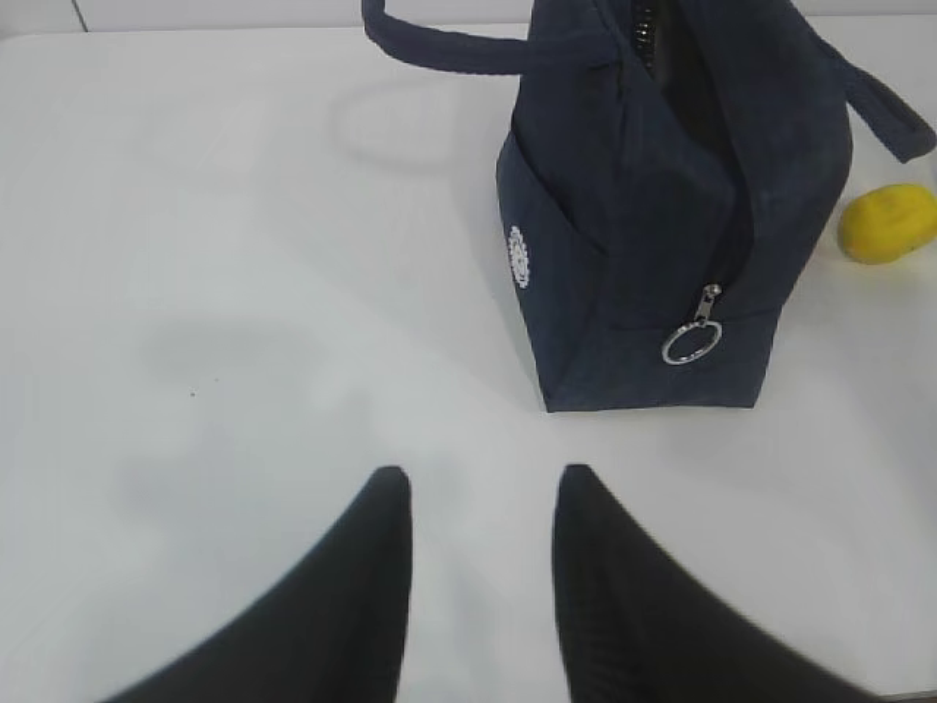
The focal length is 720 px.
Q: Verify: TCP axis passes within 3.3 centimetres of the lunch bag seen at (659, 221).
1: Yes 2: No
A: 2: No
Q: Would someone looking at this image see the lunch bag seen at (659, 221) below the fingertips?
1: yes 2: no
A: 2: no
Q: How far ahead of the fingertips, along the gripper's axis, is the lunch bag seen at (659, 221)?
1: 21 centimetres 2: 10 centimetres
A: 1: 21 centimetres
